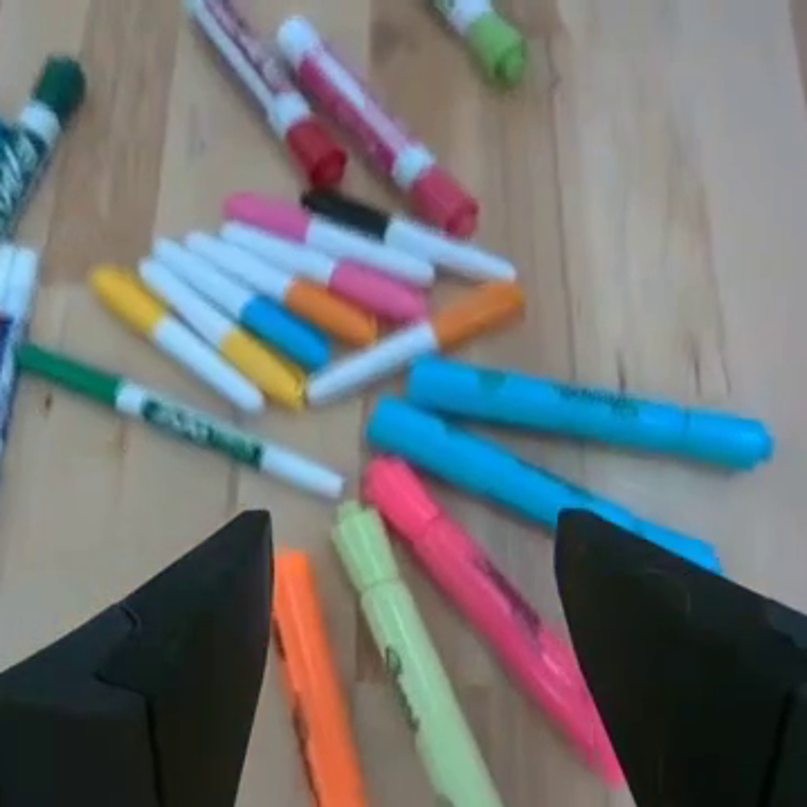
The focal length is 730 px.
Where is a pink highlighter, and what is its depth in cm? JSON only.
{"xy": [538, 655], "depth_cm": 22.2}
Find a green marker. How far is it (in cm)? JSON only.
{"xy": [19, 165], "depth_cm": 29.8}
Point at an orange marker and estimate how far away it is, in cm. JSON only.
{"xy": [313, 688], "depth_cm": 22.6}
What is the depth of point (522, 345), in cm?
26.9
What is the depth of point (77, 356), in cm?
28.5
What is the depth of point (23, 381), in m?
0.283
